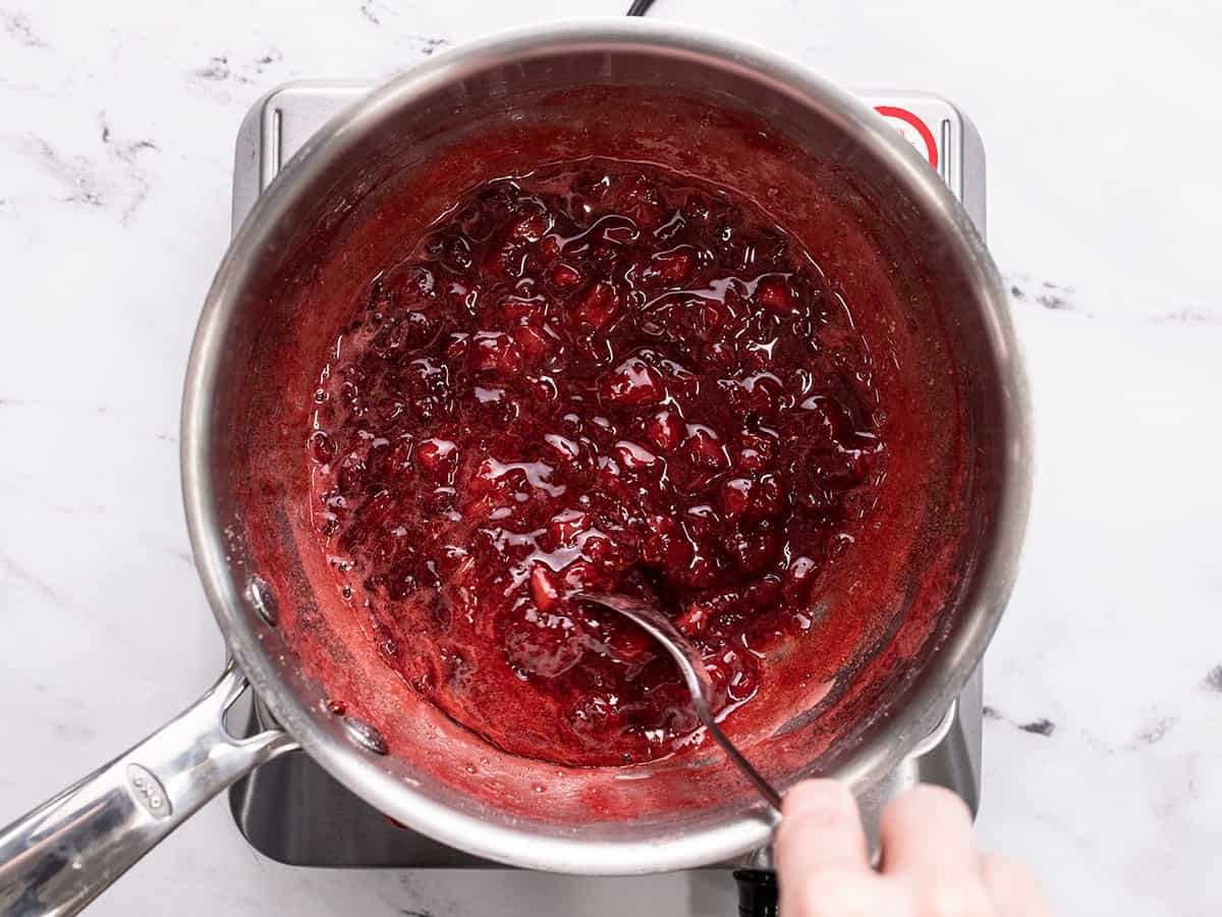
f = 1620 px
Is it point x=383, y=598 or point x=1100, y=556 that's closer to the camera?
(A) point x=383, y=598 (B) point x=1100, y=556
A
Can you tell if the metal spoon at x=688, y=672 is more than 20 cm away from the camera?
(A) No (B) Yes
B
Distance of the pot rim at x=395, y=788 from the lens?
(A) 20.9 cm (B) 38.9 cm (C) 72.6 cm (D) 11.2 cm
B
